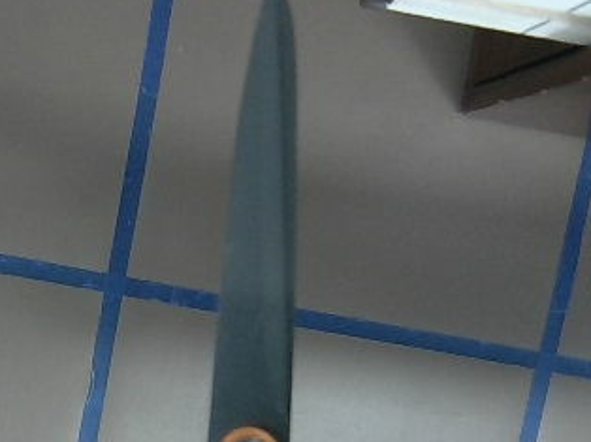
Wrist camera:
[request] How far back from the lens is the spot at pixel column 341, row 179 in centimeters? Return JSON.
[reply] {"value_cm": 46.8}
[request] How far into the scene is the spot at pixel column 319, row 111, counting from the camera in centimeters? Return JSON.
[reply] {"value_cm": 46.4}
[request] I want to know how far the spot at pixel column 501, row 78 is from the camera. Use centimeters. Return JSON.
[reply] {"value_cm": 43.2}
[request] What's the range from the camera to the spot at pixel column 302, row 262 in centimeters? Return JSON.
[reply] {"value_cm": 46.5}
